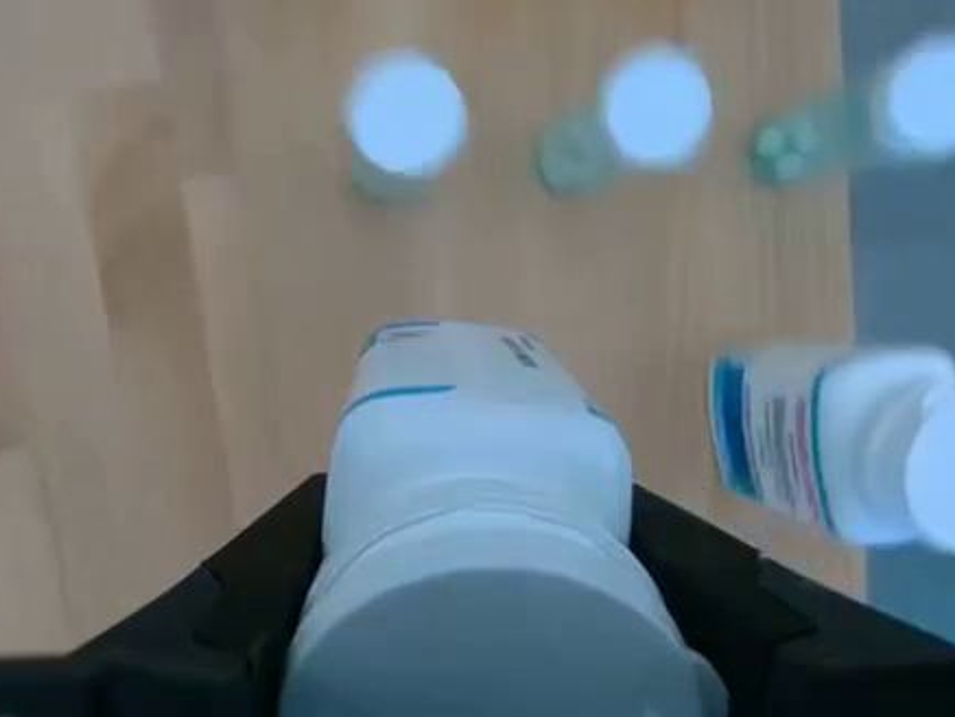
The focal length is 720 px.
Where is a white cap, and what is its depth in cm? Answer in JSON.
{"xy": [403, 108], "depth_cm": 15.9}
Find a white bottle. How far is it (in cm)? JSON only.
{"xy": [903, 451], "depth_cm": 15.9}
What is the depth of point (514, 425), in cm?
8.2
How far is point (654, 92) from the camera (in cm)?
16.3
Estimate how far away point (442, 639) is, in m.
0.061
